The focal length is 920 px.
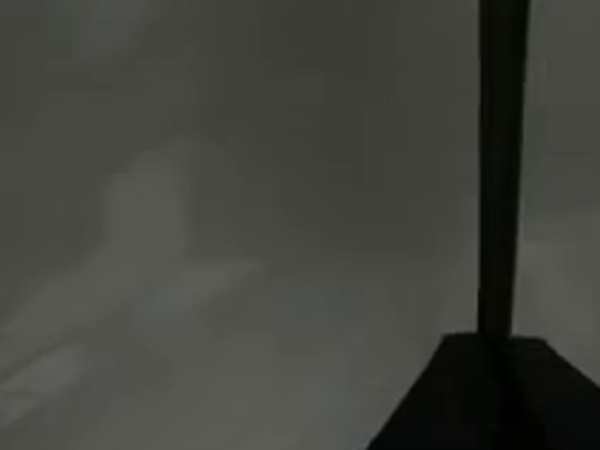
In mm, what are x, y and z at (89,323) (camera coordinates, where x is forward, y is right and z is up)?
(140, -30, -14)

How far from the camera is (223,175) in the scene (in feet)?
0.434

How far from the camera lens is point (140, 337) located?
0.461 feet

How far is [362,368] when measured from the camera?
14.4cm

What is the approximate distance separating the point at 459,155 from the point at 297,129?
2.4cm

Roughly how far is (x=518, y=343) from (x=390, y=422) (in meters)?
0.026

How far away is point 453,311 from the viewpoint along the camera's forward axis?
0.141m

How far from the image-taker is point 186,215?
134 millimetres

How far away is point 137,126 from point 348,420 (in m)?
0.056

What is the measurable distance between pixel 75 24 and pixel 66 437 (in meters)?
0.063

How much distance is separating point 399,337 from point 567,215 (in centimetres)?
3.2

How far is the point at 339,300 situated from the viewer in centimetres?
14.0

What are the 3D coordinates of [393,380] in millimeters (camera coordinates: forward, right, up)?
(145, 15, -24)

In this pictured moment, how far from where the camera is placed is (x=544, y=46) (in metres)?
0.127

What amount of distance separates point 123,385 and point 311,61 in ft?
0.186

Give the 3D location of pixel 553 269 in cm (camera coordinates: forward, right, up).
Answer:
(13.9, 3.9, -0.7)

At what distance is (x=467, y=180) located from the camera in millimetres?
134

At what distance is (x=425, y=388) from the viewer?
0.087 m
